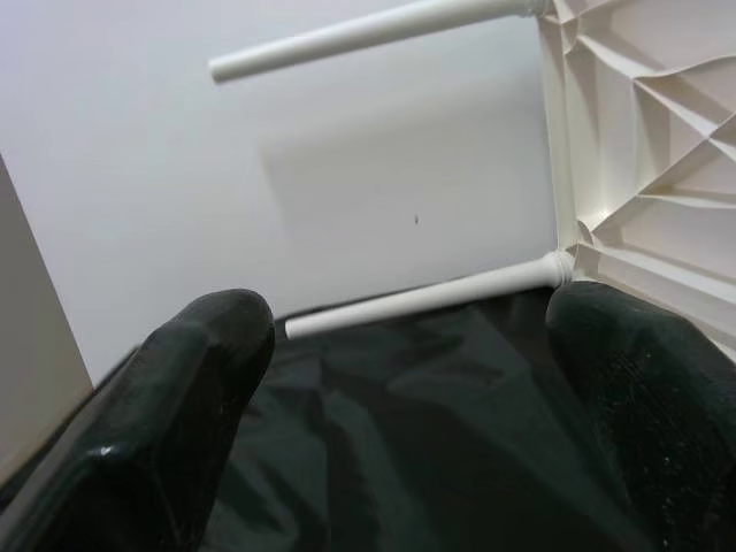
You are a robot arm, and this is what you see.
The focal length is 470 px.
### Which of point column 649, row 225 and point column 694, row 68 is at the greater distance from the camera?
point column 649, row 225

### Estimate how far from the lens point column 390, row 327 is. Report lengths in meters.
0.548

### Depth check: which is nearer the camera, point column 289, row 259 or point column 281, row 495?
point column 281, row 495

